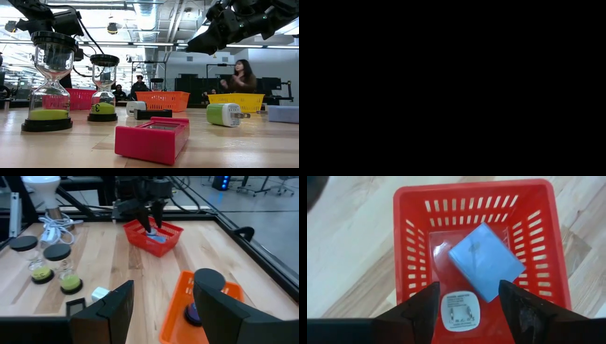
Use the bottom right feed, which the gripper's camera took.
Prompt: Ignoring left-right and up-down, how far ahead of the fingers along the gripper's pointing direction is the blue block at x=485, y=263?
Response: Roughly 19 mm.

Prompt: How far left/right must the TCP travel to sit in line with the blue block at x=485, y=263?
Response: Right 12 mm.

